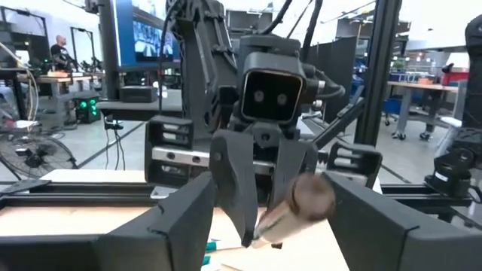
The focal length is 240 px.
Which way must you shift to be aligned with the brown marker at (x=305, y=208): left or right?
Right.
